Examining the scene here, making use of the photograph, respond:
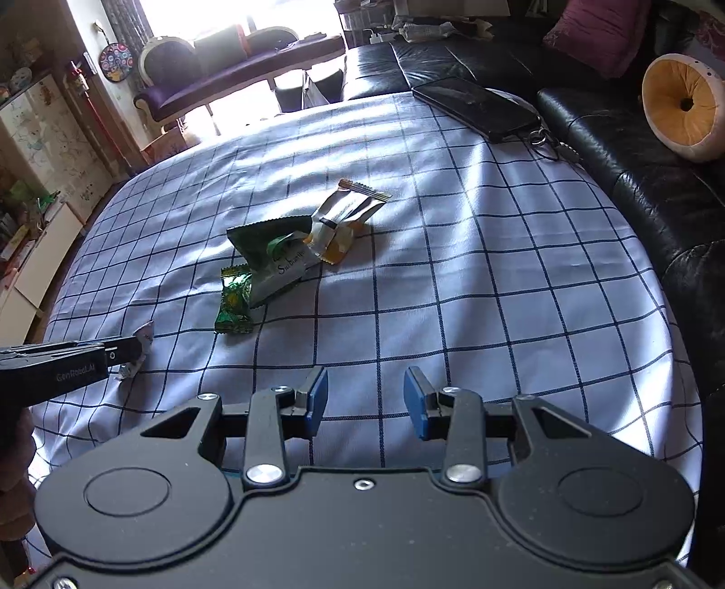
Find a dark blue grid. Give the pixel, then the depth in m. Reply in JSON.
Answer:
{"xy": [453, 271], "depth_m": 0.233}

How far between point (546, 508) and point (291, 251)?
232mm

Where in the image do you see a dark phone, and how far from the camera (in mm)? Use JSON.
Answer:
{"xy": [476, 106], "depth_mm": 337}

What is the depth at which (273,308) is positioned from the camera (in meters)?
0.244

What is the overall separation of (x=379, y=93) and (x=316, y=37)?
1638mm

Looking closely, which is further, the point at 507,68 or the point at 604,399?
the point at 507,68

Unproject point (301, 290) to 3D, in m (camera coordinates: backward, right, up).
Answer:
(-0.248, -0.049, 0.003)

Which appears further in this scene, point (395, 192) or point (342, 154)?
point (342, 154)

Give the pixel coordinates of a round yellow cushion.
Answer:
[680, 108]

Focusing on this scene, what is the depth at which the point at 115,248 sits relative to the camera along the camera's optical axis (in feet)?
1.145

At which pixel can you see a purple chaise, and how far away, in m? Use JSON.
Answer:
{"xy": [236, 73], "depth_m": 1.968}

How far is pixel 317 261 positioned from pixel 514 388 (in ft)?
0.549

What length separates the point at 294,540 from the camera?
40mm

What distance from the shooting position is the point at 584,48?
101.1 cm

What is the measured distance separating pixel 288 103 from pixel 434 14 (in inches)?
40.96

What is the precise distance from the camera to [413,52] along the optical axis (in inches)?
52.65

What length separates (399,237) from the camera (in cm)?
25.9

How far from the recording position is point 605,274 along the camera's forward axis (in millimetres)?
206

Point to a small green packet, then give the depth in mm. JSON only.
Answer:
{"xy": [233, 303], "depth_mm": 235}

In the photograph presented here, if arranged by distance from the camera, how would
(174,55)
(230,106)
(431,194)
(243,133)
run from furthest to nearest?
(230,106) > (174,55) > (243,133) > (431,194)

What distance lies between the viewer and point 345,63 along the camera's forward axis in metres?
1.600

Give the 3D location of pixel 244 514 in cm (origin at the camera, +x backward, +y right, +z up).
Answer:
(-4.4, -2.0, -3.6)

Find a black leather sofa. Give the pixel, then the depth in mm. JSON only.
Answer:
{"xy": [635, 150], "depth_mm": 630}
